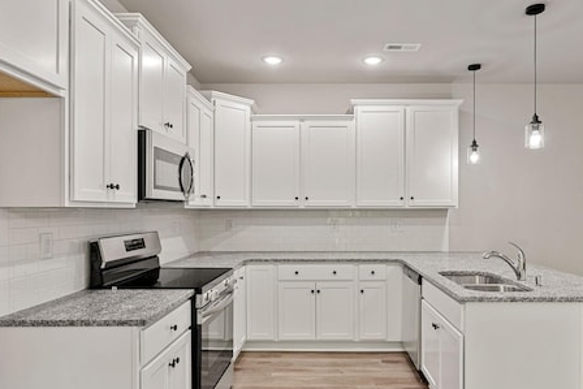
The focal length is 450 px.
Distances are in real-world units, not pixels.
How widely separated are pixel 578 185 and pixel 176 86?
14.2ft

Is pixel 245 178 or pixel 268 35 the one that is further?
pixel 245 178

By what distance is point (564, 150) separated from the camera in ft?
16.0

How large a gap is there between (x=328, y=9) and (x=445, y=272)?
2.11 meters

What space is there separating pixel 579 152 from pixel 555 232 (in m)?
0.90

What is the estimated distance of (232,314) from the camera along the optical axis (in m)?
3.39

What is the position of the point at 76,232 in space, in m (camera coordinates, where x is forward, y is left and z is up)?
(2.49, 1.19, -0.21)

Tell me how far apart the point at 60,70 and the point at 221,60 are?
2431mm

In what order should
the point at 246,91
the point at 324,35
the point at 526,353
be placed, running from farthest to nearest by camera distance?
the point at 246,91, the point at 324,35, the point at 526,353

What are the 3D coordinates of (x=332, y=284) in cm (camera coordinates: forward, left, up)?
(420, -39, -85)

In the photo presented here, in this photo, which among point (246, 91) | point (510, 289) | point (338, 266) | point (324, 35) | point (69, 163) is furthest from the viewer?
point (246, 91)

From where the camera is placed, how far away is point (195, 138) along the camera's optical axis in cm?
388

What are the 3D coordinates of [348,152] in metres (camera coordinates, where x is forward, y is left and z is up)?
(4.52, -0.57, 0.42)

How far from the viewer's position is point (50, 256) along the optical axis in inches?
88.3

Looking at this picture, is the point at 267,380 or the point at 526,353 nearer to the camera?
the point at 526,353

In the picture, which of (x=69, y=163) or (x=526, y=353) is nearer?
(x=69, y=163)

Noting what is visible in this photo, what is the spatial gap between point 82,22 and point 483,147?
414cm

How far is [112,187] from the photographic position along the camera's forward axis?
2288 millimetres

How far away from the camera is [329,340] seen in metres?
4.20

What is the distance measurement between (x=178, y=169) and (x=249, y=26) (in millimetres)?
1198

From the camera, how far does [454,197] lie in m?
4.45

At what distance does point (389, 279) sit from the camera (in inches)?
164

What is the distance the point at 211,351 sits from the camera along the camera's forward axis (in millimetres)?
2805
